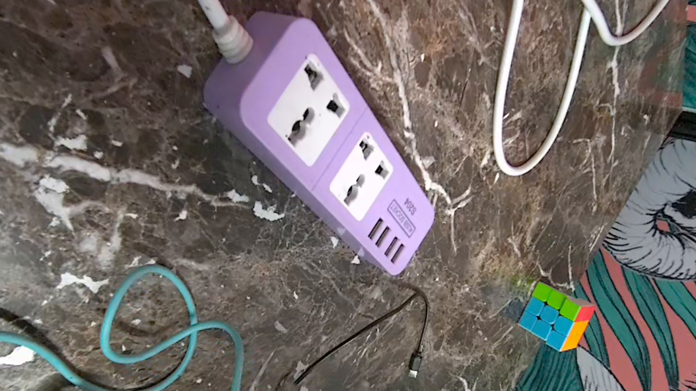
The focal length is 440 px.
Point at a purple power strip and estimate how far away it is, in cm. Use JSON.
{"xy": [287, 100], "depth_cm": 18.6}
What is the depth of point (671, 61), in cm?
55.5
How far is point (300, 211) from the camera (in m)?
0.26
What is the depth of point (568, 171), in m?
0.48
